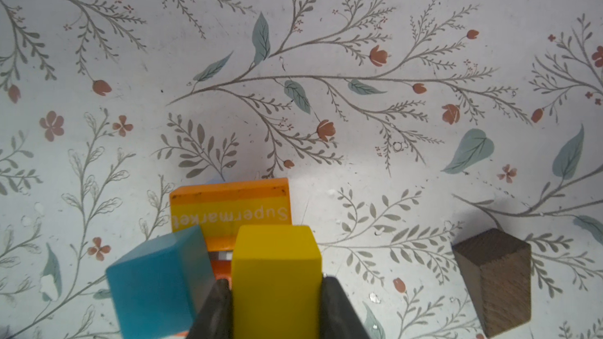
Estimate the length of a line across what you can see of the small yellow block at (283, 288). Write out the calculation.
Real span: about 2.8 cm
Edge pixels: (232, 288), (319, 289)
Apparent span = sqrt((319 - 232)^2 + (289 - 288)^2) = 87 px
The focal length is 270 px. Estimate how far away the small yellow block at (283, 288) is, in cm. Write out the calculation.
Distance from the camera = focal length * real span / apparent span = 270 * 2.8 / 87 = 8.7 cm
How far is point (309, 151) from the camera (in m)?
0.173
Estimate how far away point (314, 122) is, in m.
0.172
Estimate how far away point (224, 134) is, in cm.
17.4
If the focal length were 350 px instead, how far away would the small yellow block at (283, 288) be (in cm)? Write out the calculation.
Distance from the camera = focal length * real span / apparent span = 350 * 2.8 / 87 = 11.3 cm
